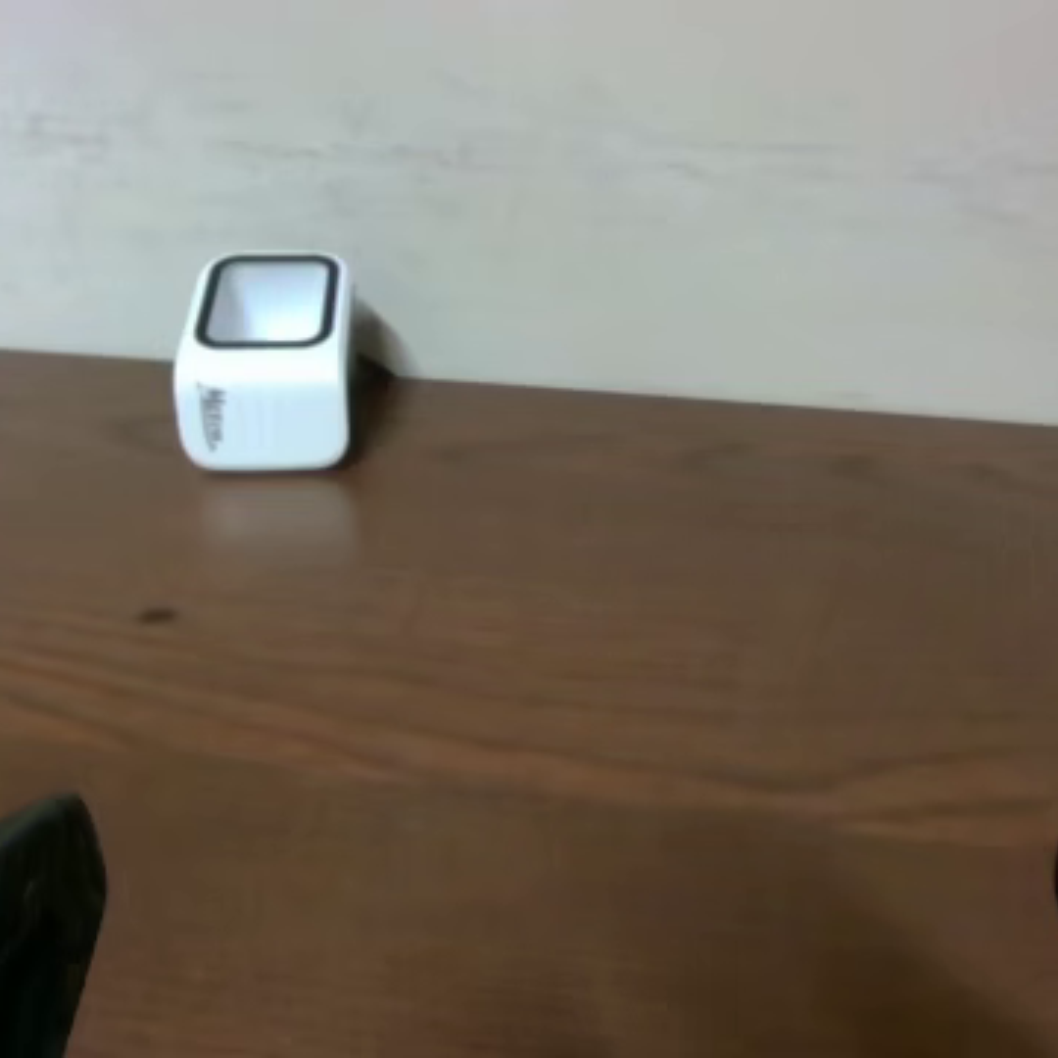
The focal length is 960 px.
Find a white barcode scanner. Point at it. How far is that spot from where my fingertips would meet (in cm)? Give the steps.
Where the fingertips would meet: pixel (562, 875), depth: about 9.5 cm
White barcode scanner: pixel (263, 357), depth: about 48.0 cm
Ahead = object depth - fingertip depth = 48.0 - 9.5 = 38.5 cm
Right of the fingertips: about -15.2 cm
Down from the fingertips: about -12.0 cm
Total distance = sqrt(ahead^2 + right^2 + down^2) = sqrt(38.5^2 + (-15.2)^2 + (-12.0)^2) = 43.1 cm
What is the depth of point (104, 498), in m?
0.48
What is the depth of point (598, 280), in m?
0.58
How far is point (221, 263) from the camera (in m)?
0.53
